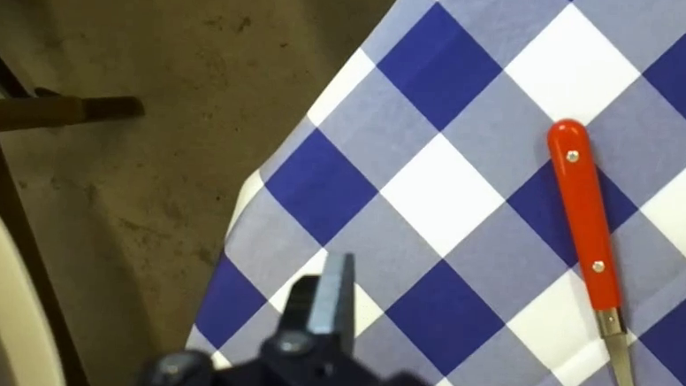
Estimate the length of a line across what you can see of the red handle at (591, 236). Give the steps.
Real size ≈ 8.6 cm
Edge pixels: (563, 121), (610, 310)
Size in pixels = sqrt((610 - 563)^2 + (310 - 121)^2) = 195 px
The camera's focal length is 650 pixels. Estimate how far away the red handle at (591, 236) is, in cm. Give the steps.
Distance from the camera = focal length * real size / size in pixels = 650 * 8.6 / 195 = 28.7 cm
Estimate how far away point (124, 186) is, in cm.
116.3
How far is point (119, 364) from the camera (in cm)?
122.7
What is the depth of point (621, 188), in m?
0.288
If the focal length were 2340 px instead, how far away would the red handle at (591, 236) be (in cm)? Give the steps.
Distance from the camera = focal length * real size / size in pixels = 2340 * 8.6 / 195 = 103.2 cm
